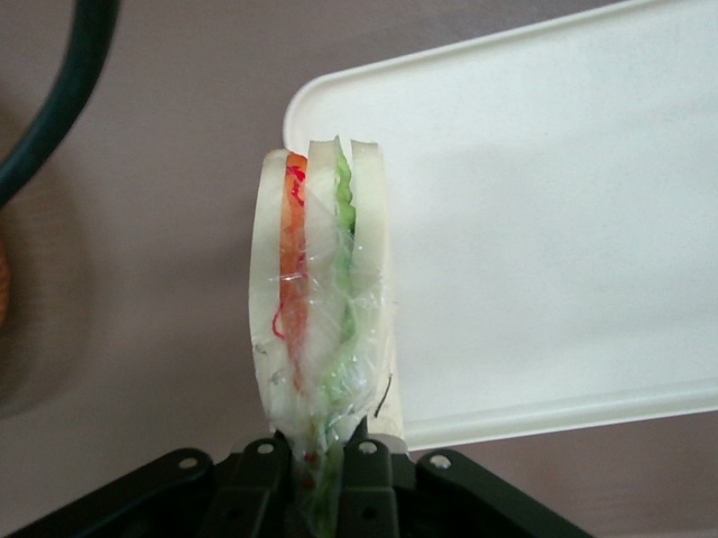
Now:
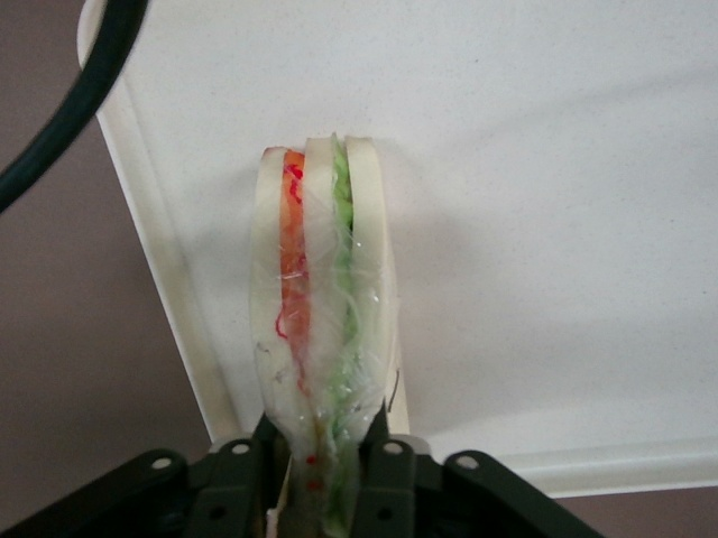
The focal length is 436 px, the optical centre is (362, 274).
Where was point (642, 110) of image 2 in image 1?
[653, 163]
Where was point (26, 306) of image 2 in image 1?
[210, 301]
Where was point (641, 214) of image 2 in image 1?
[652, 229]
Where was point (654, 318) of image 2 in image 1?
[661, 299]
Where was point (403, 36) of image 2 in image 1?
[500, 116]
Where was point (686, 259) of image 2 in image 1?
[682, 258]
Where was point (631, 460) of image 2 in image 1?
[645, 399]
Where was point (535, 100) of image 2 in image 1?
[585, 157]
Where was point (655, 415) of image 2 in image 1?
[662, 366]
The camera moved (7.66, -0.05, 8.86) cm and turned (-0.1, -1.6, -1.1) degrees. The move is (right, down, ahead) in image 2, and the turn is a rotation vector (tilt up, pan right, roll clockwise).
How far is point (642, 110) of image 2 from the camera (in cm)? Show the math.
Same point in image 1: (653, 163)
Lens distortion: small
Without the rotation = (653, 163) rotated by (0.1, 1.6, 1.1) degrees = (673, 166)
Parallax in y = 166 - 110 = 56 px
Pixels from centre = 166 - 274 = -108 px
Depth = (focal length * move down - pixels from centre * move ahead) / parallax = (436 * (-0.05) - (-108) * 8.86) / 56 = (-21.8 - (-956.88)) / 56 = 935.08 / 56 = 16.7 cm
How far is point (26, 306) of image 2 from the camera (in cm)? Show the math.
Same point in image 1: (210, 301)
Lens distortion: small
Without the rotation = (210, 301) rotated by (0.1, 1.6, 1.1) degrees = (223, 297)
Parallax in x = 223 - 26 = 197 px
Pixels from centre = 223 - 362 = -139 px
Depth = (focal length * move right - pixels from centre * move ahead) / parallax = (436 * 7.66 - (-139) * 8.86) / 197 = (3339.76 - (-1231.54)) / 197 = 4571.3 / 197 = 23.2 cm
